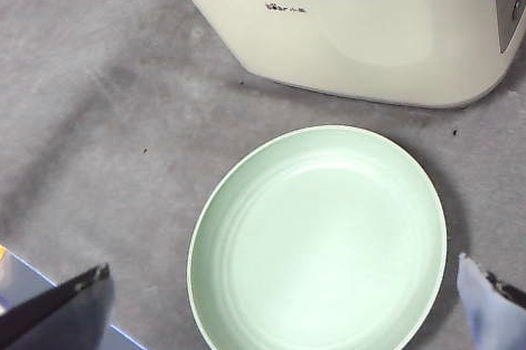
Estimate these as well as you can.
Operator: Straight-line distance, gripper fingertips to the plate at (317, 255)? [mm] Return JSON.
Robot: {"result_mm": 255}
